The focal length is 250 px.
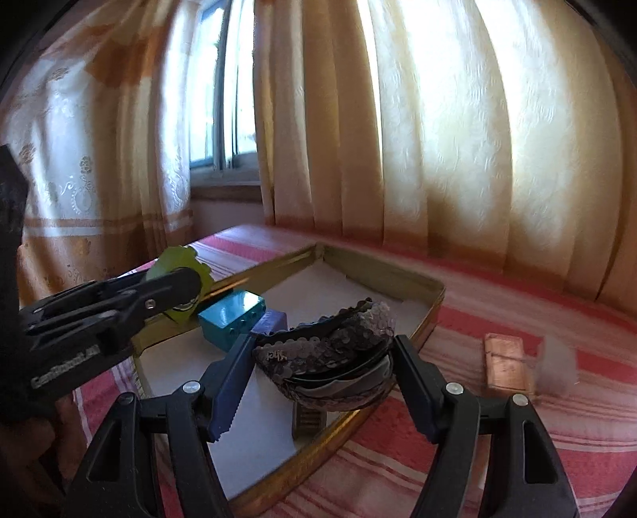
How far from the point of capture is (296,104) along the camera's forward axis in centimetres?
42.8

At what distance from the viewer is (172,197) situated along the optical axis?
2.489ft

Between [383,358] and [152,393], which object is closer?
[383,358]

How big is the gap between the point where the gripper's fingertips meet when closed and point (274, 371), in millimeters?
37

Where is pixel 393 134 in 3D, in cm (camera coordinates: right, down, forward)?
(12.7, -24.4, 36.4)

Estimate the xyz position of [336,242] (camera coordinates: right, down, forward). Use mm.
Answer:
(32, -68, 514)

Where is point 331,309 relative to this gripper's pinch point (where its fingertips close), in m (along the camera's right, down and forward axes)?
(0.010, 0.004, 0.157)

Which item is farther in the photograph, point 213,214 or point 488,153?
point 213,214

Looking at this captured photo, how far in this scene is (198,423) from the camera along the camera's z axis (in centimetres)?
6.0

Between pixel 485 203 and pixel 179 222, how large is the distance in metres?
0.960

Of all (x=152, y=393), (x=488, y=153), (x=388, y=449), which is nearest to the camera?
(x=388, y=449)

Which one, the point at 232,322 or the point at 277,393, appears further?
the point at 232,322

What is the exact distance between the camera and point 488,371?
151 mm

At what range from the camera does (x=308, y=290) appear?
1.040 feet

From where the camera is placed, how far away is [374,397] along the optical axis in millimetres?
96

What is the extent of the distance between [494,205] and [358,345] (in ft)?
1.286

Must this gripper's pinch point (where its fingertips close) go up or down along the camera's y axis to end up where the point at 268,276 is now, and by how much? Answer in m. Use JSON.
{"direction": "up", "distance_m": 0.034}

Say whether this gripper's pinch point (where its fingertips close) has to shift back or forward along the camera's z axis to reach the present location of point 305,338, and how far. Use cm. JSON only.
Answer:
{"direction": "back", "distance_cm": 2.0}

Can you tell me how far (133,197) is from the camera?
838 millimetres

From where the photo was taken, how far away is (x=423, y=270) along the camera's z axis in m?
0.400

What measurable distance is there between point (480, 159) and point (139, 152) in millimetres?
1197

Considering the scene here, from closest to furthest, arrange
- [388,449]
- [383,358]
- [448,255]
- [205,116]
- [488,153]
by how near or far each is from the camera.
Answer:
[383,358]
[388,449]
[488,153]
[448,255]
[205,116]

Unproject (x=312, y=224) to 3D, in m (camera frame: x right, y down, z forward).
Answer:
(-0.020, -0.117, 0.567)

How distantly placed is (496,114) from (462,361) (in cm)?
37.6

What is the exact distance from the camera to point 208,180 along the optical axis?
0.820 m

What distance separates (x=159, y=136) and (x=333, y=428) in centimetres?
97.0

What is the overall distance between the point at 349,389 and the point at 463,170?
421 mm
